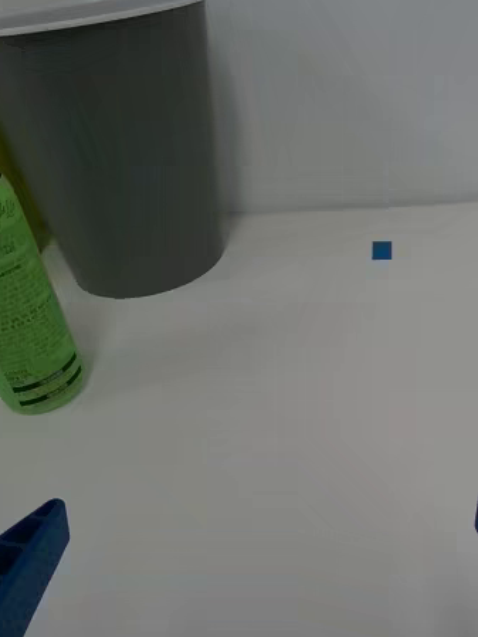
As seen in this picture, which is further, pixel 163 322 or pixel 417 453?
pixel 163 322

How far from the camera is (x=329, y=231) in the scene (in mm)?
592

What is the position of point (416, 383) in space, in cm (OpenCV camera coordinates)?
(12.3, 4.5, 38.0)

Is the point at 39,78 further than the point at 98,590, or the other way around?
the point at 39,78

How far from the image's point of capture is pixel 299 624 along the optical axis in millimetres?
253

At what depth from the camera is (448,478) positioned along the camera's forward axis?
0.309m

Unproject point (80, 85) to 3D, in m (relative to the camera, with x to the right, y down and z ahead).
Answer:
(-0.113, -0.166, 0.413)

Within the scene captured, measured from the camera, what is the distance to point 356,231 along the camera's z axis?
0.587 metres

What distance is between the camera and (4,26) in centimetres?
52.1

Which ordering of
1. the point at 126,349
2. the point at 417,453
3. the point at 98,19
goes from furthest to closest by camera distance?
the point at 126,349 > the point at 98,19 > the point at 417,453

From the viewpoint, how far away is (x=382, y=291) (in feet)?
1.589

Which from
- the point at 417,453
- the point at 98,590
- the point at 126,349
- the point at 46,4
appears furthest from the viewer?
the point at 46,4

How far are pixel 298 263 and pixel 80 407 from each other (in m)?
0.252

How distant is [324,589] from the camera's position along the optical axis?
0.871 feet

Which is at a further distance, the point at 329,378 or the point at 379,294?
the point at 379,294

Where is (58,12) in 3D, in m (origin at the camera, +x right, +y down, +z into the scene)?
(-0.169, -0.288, 0.547)

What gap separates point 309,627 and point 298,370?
0.191m

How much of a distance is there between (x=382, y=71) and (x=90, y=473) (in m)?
0.463

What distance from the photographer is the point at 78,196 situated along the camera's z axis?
471mm

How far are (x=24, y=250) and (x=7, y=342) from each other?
0.203ft

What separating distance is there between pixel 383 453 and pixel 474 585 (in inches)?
3.70

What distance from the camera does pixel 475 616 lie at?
243 millimetres

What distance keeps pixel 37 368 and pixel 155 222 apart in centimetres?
17.0
